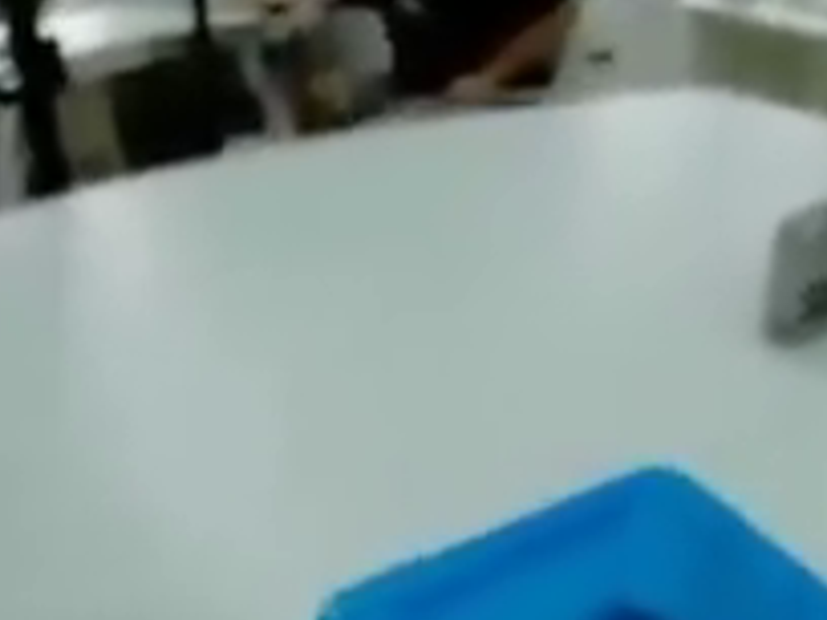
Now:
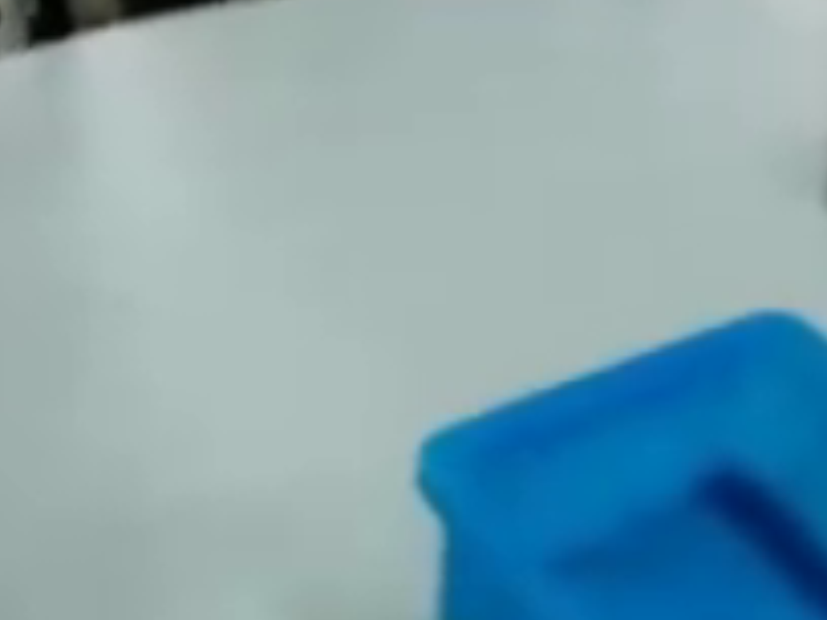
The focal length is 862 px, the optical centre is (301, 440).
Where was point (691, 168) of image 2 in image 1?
[630, 315]
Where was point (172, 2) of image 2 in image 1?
[161, 154]
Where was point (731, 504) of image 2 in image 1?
out of view
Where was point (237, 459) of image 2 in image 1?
[189, 608]
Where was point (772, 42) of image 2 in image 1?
[728, 173]
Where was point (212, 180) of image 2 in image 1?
[184, 344]
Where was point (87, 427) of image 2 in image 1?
[61, 577]
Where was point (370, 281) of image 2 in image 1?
[318, 443]
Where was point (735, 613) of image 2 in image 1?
out of view
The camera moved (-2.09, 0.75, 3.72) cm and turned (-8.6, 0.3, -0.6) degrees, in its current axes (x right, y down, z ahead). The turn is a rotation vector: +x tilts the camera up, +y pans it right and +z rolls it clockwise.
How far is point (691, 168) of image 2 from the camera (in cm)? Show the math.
Same point in image 1: (630, 315)
Lens distortion: too large to triangulate
Estimated depth ~ 40.1 cm
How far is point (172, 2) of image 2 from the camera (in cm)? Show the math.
Same point in image 1: (161, 154)
Lens distortion: too large to triangulate
Estimated depth ~ 231.4 cm
